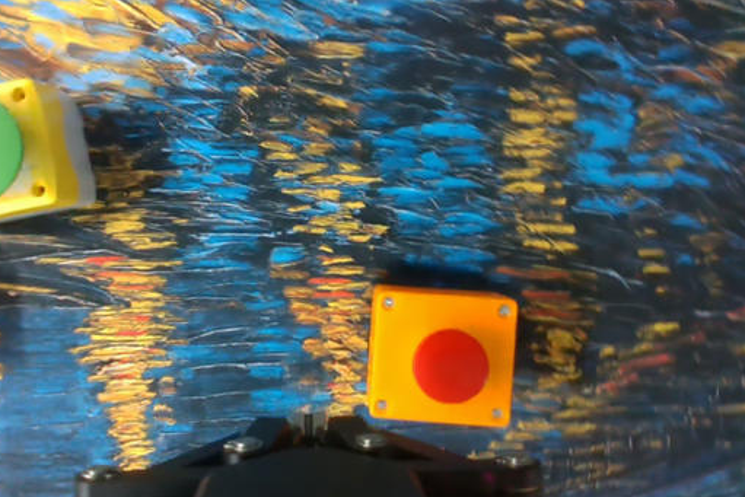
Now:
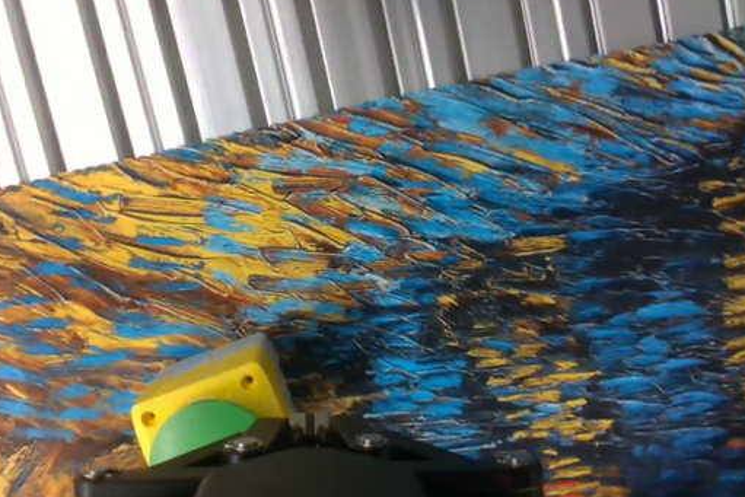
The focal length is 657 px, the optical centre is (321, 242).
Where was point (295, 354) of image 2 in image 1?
[99, 125]
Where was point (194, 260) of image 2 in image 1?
[21, 21]
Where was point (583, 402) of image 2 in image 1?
[362, 206]
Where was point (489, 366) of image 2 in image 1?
[278, 159]
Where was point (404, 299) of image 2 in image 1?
[208, 84]
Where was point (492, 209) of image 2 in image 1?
[301, 9]
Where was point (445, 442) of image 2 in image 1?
[229, 225]
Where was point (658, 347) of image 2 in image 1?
[437, 164]
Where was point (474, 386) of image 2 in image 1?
[262, 176]
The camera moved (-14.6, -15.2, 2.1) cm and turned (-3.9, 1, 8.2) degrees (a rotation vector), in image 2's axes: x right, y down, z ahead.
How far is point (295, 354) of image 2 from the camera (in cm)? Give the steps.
Same point in image 1: (99, 125)
Lens distortion: small
Corrected for the turn = (99, 125) rotated by (3.9, -1, -8.2) degrees = (65, 112)
Shift in y = 112 − 354 = -242 px
Pixels from centre = 112 − 242 = -130 px
Depth = (focal length × move down − pixels from centre × move ahead) / shift = (657 × (-15.2) − (-130) × 2.1) / (-242) = (-9986.4 − (-273)) / (-242) = -9713.4 / (-242) = 40.1 cm
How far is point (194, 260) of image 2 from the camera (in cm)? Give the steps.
Same point in image 1: (21, 21)
Lens distortion: small
Corrected for the turn = (21, 21) rotated by (3.9, -1, -8.2) degrees = (-33, 16)
Shift in y = 16 − 260 = -244 px
Pixels from centre = 16 − 242 = -226 px
Depth = (focal length × move down − pixels from centre × move ahead) / shift = (657 × (-15.2) − (-226) × 2.1) / (-244) = (-9986.4 − (-474.6)) / (-244) = -9511.8 / (-244) = 39.0 cm
